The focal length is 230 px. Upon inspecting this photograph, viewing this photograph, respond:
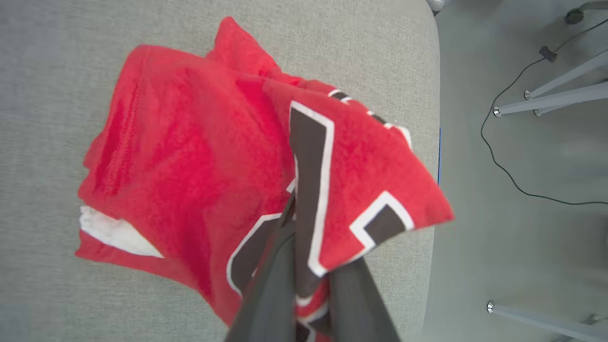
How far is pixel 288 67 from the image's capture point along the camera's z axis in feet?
0.705

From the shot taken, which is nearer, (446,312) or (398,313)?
(398,313)

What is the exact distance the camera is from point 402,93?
25.8 cm

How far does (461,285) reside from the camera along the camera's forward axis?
823 millimetres

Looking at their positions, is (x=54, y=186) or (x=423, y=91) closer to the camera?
(x=54, y=186)

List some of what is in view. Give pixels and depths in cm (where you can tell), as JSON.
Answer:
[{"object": "garment", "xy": [190, 156], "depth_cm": 16.6}, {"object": "black cable", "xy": [517, 187]}]

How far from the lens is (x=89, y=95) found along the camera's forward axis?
16.7 cm

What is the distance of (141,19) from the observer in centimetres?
18.2

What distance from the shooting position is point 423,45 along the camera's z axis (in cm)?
28.2

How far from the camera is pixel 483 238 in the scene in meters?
0.866

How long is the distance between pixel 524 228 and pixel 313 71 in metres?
1.195

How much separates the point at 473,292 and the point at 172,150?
42.83 inches

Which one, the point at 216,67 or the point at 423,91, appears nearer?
the point at 216,67

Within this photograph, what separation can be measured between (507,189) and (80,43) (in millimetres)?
1263

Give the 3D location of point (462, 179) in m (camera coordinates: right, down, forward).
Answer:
(0.596, 0.037, 0.861)

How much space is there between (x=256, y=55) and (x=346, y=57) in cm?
9.4

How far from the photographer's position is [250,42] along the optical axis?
0.196 meters

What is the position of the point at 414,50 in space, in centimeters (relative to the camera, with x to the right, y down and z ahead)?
(13.3, -14.2, 27.4)
